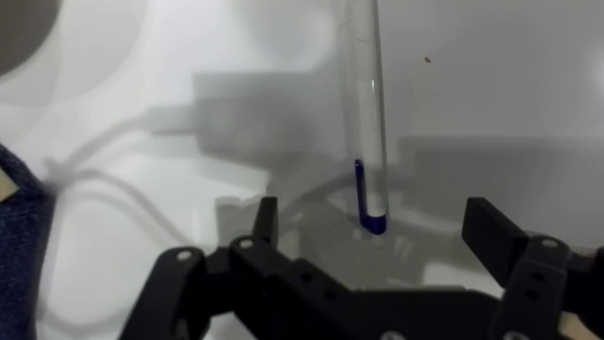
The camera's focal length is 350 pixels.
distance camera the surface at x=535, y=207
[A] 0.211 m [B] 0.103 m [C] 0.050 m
[A] 0.211 m
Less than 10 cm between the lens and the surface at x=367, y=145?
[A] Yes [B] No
[B] No
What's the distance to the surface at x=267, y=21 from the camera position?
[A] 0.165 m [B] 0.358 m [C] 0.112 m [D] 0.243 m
[A] 0.165 m
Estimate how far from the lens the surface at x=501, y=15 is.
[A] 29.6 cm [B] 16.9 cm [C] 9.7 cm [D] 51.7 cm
[B] 16.9 cm
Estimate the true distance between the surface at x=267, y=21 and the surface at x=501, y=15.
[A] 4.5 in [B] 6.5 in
[A] 4.5 in
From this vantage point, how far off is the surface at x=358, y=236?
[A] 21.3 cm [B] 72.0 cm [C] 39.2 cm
[A] 21.3 cm
